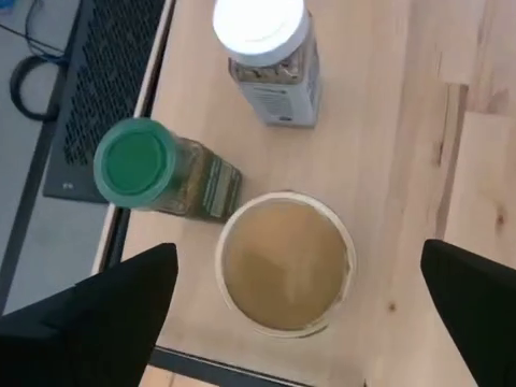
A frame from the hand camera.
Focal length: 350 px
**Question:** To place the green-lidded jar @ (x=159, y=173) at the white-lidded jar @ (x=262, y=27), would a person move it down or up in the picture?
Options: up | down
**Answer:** up

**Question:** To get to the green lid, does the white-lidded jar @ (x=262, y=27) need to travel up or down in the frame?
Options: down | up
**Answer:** down

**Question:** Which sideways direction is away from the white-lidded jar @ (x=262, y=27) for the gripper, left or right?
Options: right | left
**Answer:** right

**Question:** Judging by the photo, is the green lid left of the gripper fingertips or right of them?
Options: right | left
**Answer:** left

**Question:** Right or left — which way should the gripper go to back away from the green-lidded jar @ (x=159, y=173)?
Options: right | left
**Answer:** right

